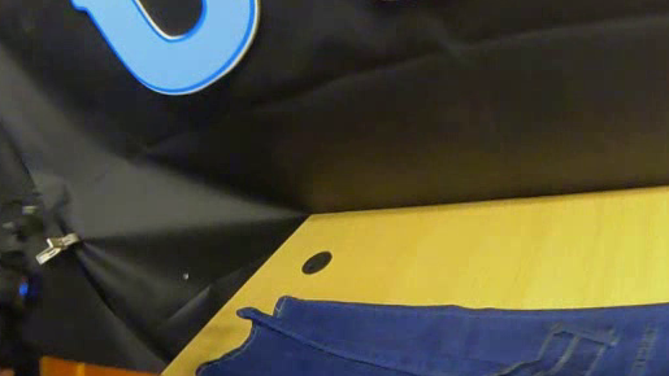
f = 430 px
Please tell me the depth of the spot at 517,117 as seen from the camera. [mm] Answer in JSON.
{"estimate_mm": 383}
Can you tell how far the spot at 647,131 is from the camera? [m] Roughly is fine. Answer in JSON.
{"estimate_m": 0.31}
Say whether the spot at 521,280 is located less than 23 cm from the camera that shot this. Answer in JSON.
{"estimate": false}
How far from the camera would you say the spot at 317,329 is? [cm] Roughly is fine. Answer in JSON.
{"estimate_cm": 49}
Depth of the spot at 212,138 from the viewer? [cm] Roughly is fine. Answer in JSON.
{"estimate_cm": 65}
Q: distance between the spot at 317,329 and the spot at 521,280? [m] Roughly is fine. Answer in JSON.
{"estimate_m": 0.26}
